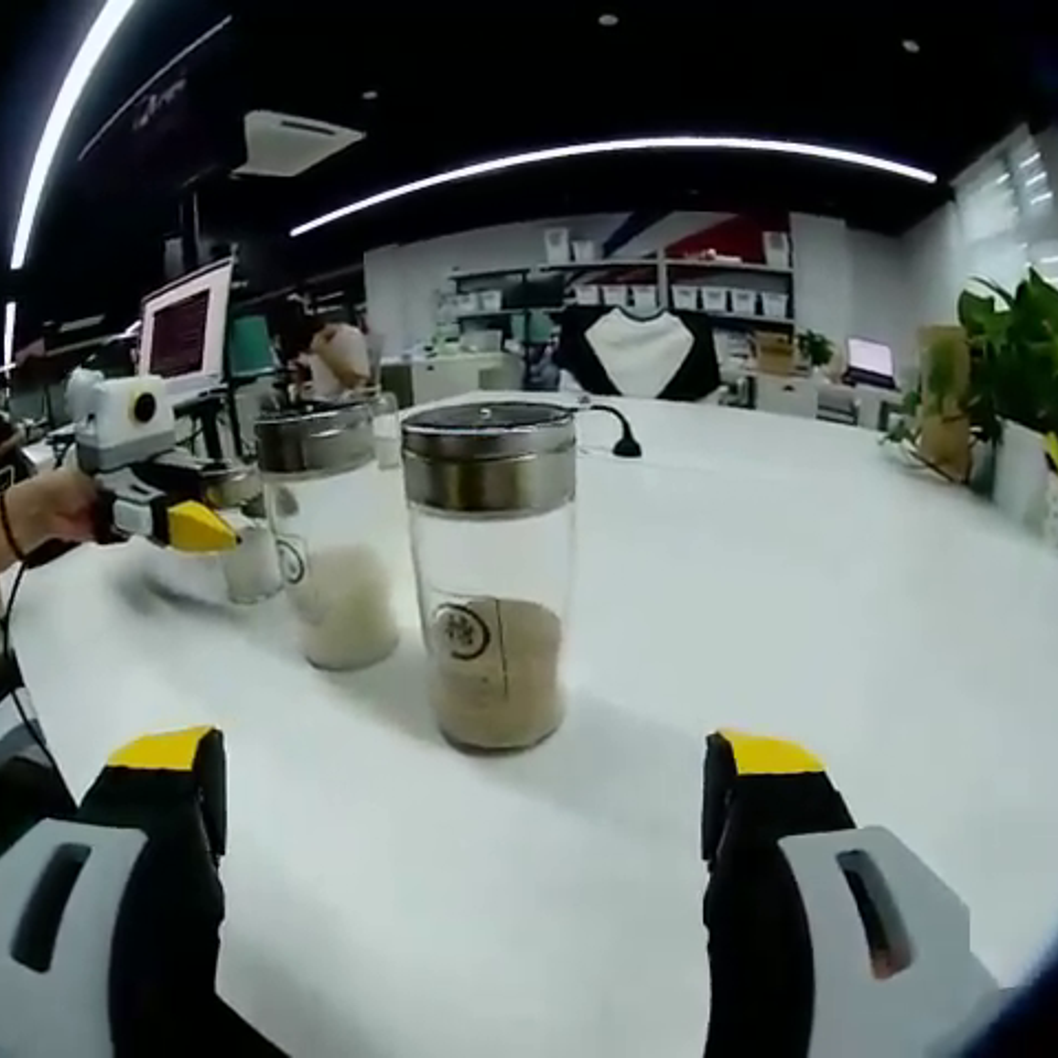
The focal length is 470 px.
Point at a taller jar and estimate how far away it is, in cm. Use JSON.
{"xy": [490, 574], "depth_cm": 13.1}
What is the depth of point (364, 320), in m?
5.96
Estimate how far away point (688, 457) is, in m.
0.53
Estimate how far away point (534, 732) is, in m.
0.16
